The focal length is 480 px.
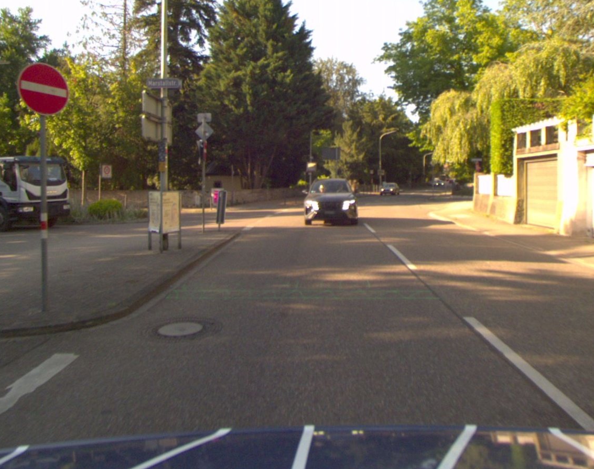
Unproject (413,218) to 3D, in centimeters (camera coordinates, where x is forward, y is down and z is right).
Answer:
(2232, -82, 553)

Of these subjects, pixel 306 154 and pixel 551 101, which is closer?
pixel 551 101

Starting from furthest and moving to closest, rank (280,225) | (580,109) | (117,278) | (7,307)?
(280,225)
(580,109)
(117,278)
(7,307)

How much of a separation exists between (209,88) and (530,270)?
99.3 feet

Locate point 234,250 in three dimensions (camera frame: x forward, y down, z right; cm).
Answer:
(1169, 36, -150)

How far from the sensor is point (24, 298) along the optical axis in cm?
714

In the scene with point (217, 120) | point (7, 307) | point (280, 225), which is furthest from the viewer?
point (217, 120)

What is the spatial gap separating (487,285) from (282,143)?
32.9m

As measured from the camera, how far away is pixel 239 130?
109 ft

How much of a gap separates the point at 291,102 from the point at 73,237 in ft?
71.2

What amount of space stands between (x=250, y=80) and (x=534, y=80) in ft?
64.2

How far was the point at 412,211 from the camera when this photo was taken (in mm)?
25779

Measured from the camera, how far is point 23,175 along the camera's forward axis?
1924cm

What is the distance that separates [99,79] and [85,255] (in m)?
24.0

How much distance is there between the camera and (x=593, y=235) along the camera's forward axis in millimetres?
12884

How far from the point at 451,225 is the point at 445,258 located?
827 centimetres

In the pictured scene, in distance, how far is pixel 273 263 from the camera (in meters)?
9.87

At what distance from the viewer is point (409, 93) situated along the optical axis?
38249 millimetres

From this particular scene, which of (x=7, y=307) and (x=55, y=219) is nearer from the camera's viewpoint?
(x=7, y=307)

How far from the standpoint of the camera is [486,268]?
31.7ft

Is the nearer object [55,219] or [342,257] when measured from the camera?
[342,257]

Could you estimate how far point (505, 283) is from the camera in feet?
27.0

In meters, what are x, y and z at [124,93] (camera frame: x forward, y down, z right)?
(30.18, -9.09, -11.04)
